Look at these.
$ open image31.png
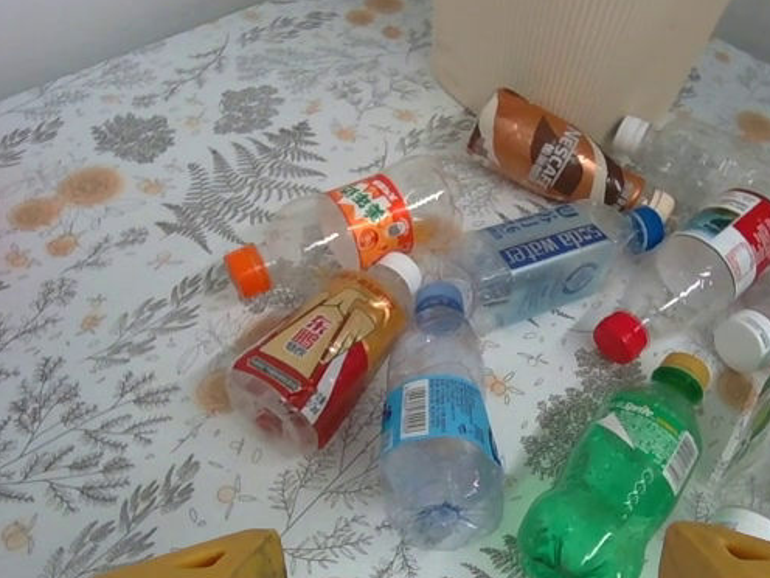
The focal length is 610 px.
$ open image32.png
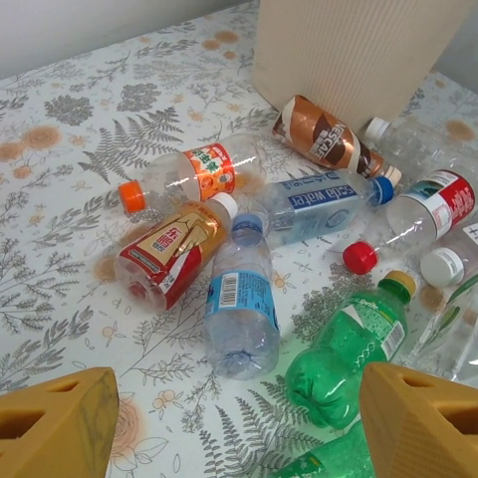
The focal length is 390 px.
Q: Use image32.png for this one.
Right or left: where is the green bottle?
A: Right.
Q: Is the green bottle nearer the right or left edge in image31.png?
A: Right.
